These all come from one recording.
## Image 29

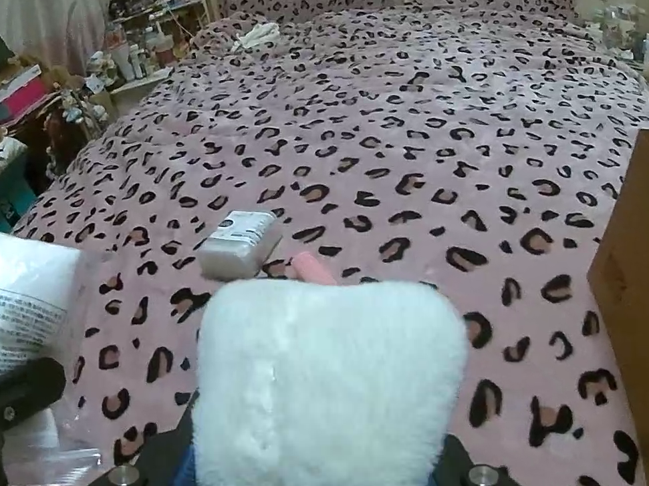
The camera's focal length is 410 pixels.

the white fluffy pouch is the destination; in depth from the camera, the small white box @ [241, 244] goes closer
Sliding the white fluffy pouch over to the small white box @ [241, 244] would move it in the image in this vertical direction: up.
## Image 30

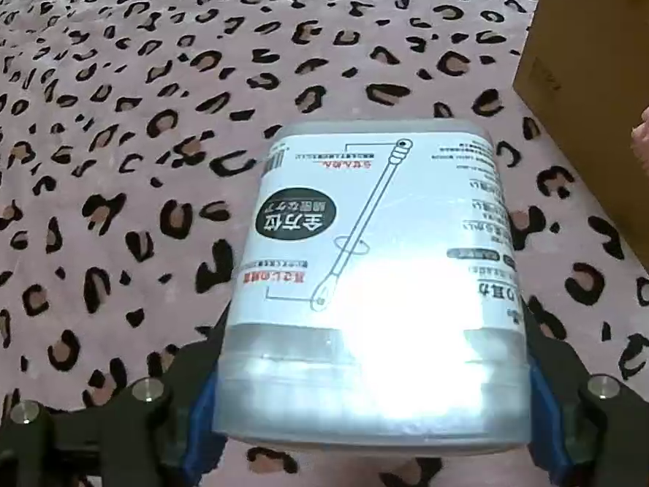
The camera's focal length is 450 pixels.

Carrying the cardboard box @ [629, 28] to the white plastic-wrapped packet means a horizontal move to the left in the frame.
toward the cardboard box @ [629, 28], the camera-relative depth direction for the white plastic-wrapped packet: farther
